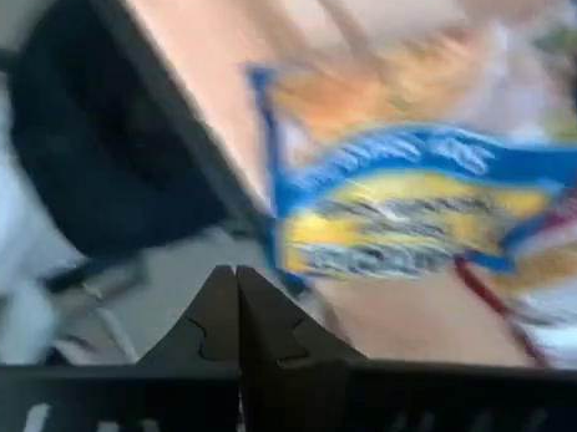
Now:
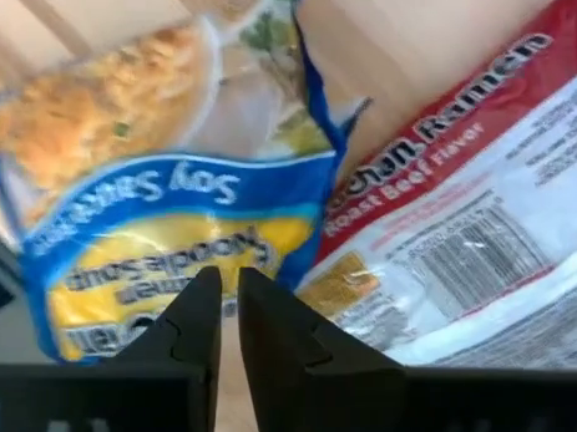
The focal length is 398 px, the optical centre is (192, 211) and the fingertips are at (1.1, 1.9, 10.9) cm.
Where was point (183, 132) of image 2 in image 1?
[451, 110]
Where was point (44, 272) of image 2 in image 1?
[293, 198]
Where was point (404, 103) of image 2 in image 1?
out of view
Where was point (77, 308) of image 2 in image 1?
[316, 230]
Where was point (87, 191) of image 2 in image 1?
[356, 145]
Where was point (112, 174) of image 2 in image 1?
[382, 135]
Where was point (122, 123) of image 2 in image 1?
[399, 97]
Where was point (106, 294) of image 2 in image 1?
[345, 224]
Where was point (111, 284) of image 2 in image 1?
[352, 217]
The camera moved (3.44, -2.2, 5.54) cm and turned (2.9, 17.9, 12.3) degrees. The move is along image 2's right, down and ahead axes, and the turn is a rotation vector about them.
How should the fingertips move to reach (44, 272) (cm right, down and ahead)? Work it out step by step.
Match in image 1: (293, 198)
Lens distortion: small
Corrected for the turn = (293, 198) rotated by (-2.9, -17.9, -12.3) degrees = (165, 211)
Disparity in x = 165 − 44 = 121 px
Pixels from centre = 165 − 192 = -27 px
Depth = (focal length × move right − pixels from centre × move ahead) ÷ disparity = (398 × 3.44 − (-27) × 5.54) ÷ 121 = (1369.12 − (-149.58)) ÷ 121 = 1518.7 ÷ 121 = 12.6 cm
Right of the camera = (x − centre x) × depth ÷ focal length = (44 − 192) × 12.6 ÷ 398 = -4.7 cm
Down from the camera = (y − centre y) × depth ÷ focal length = (272 − 211) × 12.6 ÷ 398 = 1.9 cm
Offset = (right, down, depth) − fingertips = (-4.7, 1.9, 12.6) − (1.1, 1.9, 10.9) = (-5.8, 0.0, 1.7) cm
Would closing now pinch that exact spot? no
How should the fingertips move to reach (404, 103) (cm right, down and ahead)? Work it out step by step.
Match in image 1: out of view, so can't triangulate
Estimated depth ≈ 13.6 cm
Right of the camera = (x − centre x) × depth ÷ focal length = (404 − 192) × 13.6 ÷ 398 = 7.2 cm
Down from the camera = (y − centre y) × depth ÷ focal length = (103 − 211) × 13.6 ÷ 398 = -3.7 cm
Offset = (right, down, depth) − fingertips = (7.2, -3.7, 13.6) − (1.1, 1.9, 10.9) = (6.1, -5.6, 2.7) cm
Would closing now pinch that exact spot? no
